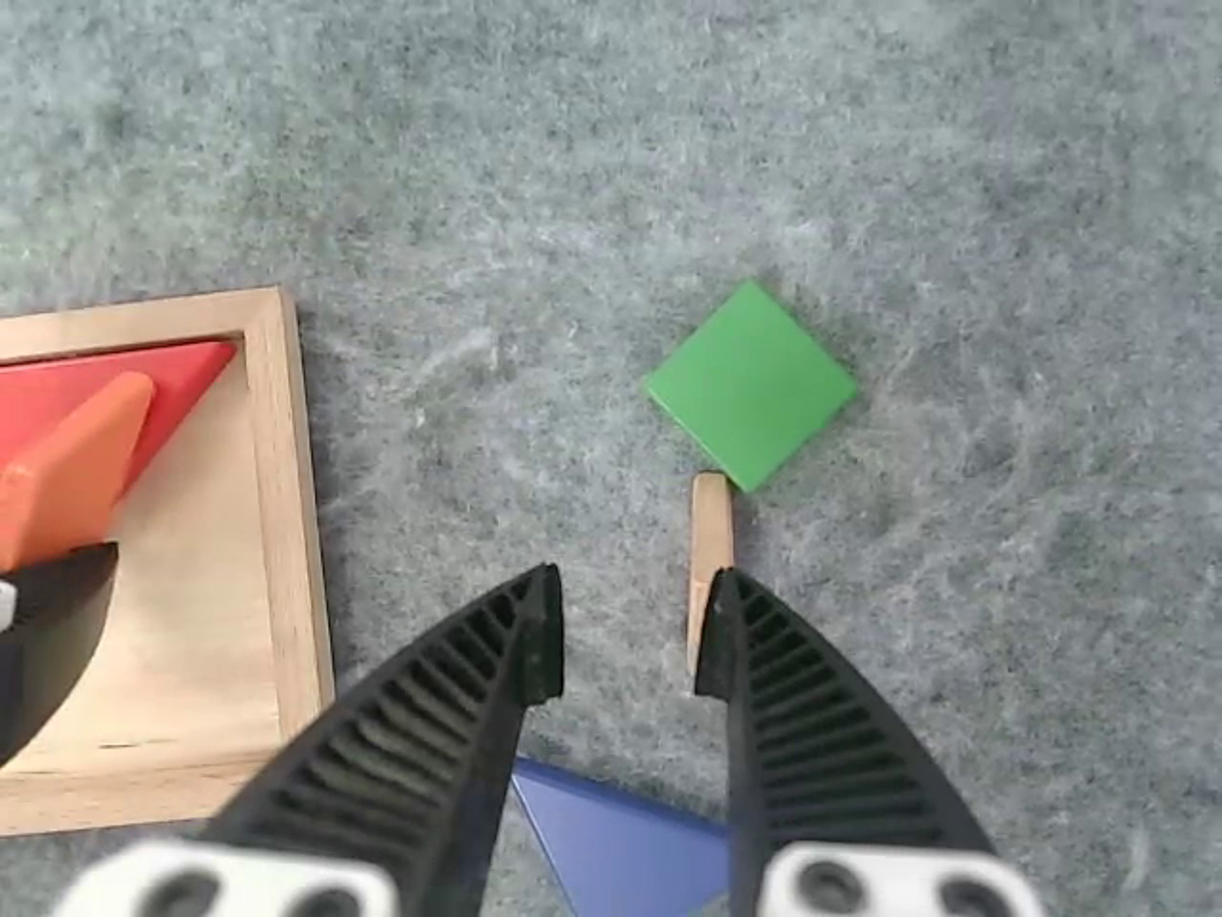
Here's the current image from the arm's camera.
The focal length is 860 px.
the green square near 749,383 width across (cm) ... 4
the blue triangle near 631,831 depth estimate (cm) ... 20
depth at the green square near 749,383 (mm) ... 198
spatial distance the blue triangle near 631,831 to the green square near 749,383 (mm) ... 105
